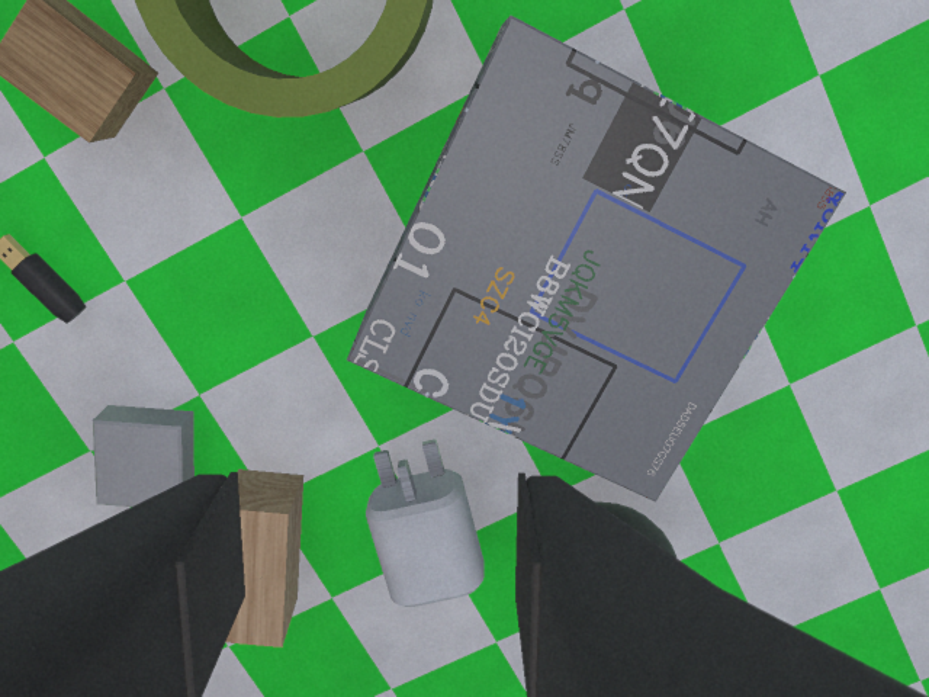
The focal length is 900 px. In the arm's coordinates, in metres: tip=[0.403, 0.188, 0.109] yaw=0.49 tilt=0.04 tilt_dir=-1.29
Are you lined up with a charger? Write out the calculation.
Charger: pixel (424, 532)
Going straight down, the gripper lands at: (431, 248)
Gap right in the picture ≈ -0.005 m
Gap up in the picture ≈ -0.128 m
Picture right, in the arm's axes = (cos(yaw), sin(yaw)) = (cos(0.49), sin(0.49)) = (0.882, 0.471)
Picture up, in the arm's axes = (-sin(yaw), cos(yaw)) = (-0.471, 0.882)
Move = gap right * picture right + gap up * picture up = -0.005 * (0.882, 0.471) + (-0.128) * (-0.471, 0.882) = (0.056, -0.115) m
Target = tip + move = (0.403, 0.188) + (0.056, -0.115) = (0.459, 0.073) m
Length of the move = sqrt(0.056^2 + (-0.115)^2) = 0.128 m
Lined up (within 0.02 m)? 0.128 >= 0.02, so no
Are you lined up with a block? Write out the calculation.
Block: pixel (73, 68)
Going straight down, the gripper lands at: (431, 248)
Gap right in the picture ≈ -0.133 m
Gap up in the picture ≈ 0.056 m
Picture right, in the arm's axes = (cos(yaw), sin(yaw)) = (cos(0.49), sin(0.49)) = (0.882, 0.471)
Picture up, in the arm's axes = (-sin(yaw), cos(yaw)) = (-0.471, 0.882)
Move = gap right * picture right + gap up * picture up = -0.133 * (0.882, 0.471) + 0.056 * (-0.471, 0.882) = (-0.144, -0.013) m
Target = tip + move = (0.403, 0.188) + (-0.144, -0.013) = (0.259, 0.175) m
Length of the move = sqrt((-0.144)^2 + (-0.013)^2) = 0.145 m
Lined up (within 0.02 m)? 0.145 >= 0.02, so no
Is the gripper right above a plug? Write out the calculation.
Plug: pixel (41, 280)
Going straight down, the gripper lands at: (431, 248)
Gap right in the picture ≈ -0.162 m
Gap up in the picture ≈ -0.027 m
Picture right, in the arm's axes = (cos(yaw), sin(yaw)) = (cos(0.49), sin(0.49)) = (0.882, 0.471)
Picture up, in the arm's axes = (-sin(yaw), cos(yaw)) = (-0.471, 0.882)
Move = gap right * picture right + gap up * picture up = -0.162 * (0.882, 0.471) + (-0.027) * (-0.471, 0.882) = (-0.130, -0.100) m
Target = tip + move = (0.403, 0.188) + (-0.130, -0.100) = (0.273, 0.088) m
Length of the move = sqrt((-0.130)^2 + (-0.100)^2) = 0.164 m
Lined up (within 0.02 m)? 0.164 >= 0.02, so no
